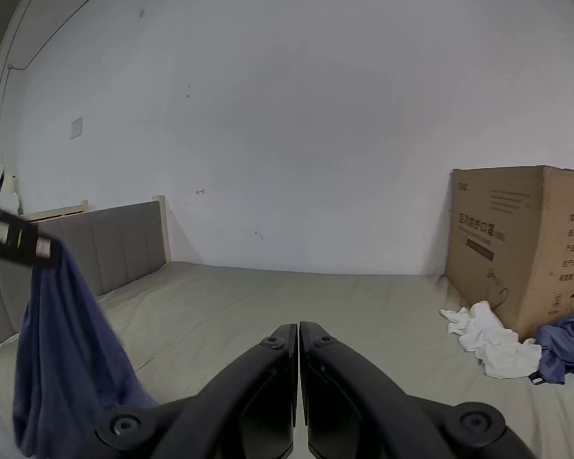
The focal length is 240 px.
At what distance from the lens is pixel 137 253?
3.629 ft

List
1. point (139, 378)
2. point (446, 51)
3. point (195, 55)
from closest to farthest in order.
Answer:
point (139, 378) < point (446, 51) < point (195, 55)

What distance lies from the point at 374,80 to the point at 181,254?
1.391m

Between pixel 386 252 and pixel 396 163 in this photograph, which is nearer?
pixel 396 163

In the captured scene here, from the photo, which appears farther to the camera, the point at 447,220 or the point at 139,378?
the point at 447,220

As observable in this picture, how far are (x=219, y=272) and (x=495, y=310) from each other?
3.808 feet

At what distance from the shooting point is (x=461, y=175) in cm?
83.6

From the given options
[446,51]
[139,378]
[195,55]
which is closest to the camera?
[139,378]

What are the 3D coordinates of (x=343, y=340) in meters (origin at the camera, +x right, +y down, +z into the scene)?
(0.153, 0.311, 0.627)

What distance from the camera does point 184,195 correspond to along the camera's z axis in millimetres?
1289

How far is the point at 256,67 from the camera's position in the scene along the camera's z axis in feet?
3.453

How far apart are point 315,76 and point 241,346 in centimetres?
113.3

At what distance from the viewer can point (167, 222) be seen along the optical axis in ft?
4.436

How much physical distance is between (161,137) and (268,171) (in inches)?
28.35

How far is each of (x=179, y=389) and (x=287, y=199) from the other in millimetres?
898

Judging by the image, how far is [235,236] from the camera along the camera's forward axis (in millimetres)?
1254

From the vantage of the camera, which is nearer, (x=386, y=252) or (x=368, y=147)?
(x=368, y=147)

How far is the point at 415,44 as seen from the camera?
830mm

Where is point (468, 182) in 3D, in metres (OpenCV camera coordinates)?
(0.711, -0.179, 0.769)

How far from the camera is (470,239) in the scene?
2.496ft

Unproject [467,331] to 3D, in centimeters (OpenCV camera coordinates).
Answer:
(51.2, 30.1, 53.2)

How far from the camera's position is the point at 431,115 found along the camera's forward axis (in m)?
0.895

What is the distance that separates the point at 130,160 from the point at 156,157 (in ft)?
0.808
